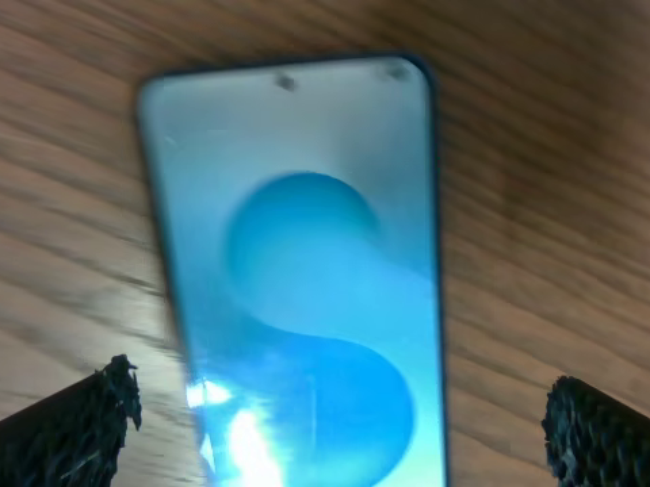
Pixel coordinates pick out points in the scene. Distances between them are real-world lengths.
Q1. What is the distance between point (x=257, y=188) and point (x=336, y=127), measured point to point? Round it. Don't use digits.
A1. three centimetres

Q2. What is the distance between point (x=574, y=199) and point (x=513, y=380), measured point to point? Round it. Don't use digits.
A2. six centimetres

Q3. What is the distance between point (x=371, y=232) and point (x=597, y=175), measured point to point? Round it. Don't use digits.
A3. seven centimetres

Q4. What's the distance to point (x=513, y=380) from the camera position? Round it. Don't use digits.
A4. fourteen centimetres

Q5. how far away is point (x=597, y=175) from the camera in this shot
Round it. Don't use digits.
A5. thirteen centimetres

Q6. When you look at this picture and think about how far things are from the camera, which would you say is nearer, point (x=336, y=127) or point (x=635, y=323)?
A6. point (x=336, y=127)

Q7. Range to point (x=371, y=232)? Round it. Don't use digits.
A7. twelve centimetres

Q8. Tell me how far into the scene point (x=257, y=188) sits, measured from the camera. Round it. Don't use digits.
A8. twelve centimetres

